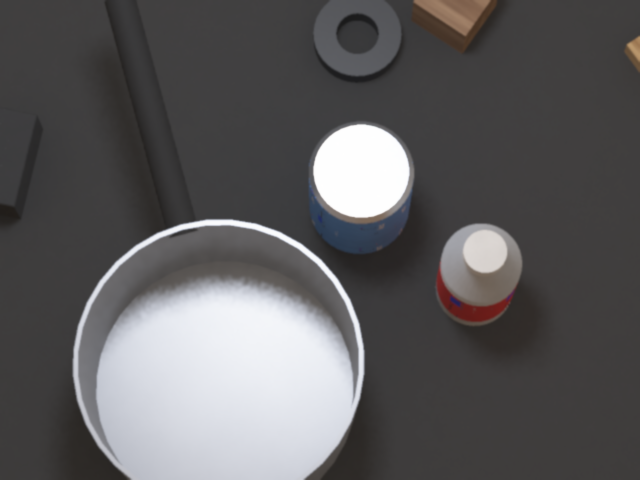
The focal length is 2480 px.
Question: Estimate the camera's range to the can located at [360, 187].
A) 3.2 ft
B) 5.7 ft
Answer: B

Question: Estimate the camera's range to the bottle located at [478, 274].
A) 11.1 ft
B) 5.6 ft
C) 2.9 ft
D) 21.7 ft
Answer: B

Question: Estimate the camera's range to the pot located at [212, 332].
A) 10.1 ft
B) 6.0 ft
Answer: B

Question: Estimate the camera's range to the point at [193, 236].
A) 5.8 ft
B) 10.2 ft
Answer: A

